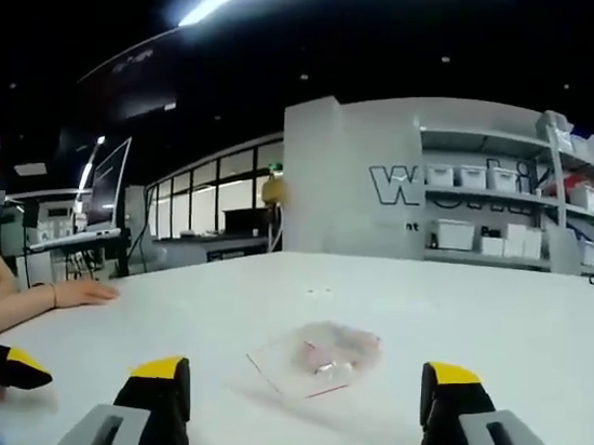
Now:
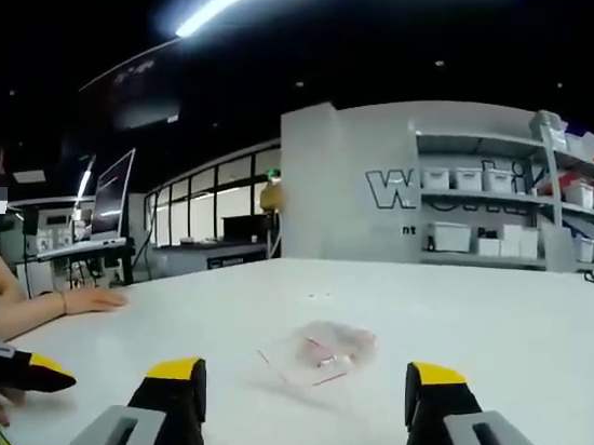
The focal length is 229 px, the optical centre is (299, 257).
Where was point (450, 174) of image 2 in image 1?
[455, 171]
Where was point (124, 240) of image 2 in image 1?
[119, 231]
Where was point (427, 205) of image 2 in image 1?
[430, 202]
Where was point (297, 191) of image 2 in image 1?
[300, 185]
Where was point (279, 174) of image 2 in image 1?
[281, 168]
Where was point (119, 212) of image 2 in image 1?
[114, 202]
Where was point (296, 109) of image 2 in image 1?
[300, 102]
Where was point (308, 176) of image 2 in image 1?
[311, 170]
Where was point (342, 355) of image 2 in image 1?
[343, 362]
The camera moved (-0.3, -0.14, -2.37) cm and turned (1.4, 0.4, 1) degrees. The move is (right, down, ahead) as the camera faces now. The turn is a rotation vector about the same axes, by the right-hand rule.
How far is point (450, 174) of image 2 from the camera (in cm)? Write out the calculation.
Match in image 1: (455, 171)
Lens distortion: too large to triangulate
Depth by eye ≈ 237.1 cm
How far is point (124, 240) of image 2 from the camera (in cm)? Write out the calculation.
Match in image 1: (119, 231)
Lens distortion: too large to triangulate
Depth by eye ≈ 46.9 cm
